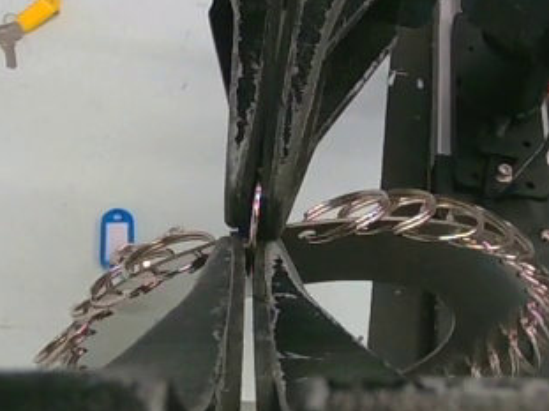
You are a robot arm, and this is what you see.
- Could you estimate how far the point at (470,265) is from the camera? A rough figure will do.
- 17 centimetres
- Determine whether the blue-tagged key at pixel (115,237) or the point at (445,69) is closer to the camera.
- the blue-tagged key at pixel (115,237)
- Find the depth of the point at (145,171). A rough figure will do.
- 50 centimetres
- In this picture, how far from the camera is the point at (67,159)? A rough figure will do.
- 51 centimetres
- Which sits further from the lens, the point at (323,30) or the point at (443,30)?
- the point at (443,30)
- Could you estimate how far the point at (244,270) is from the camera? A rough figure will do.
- 13 centimetres
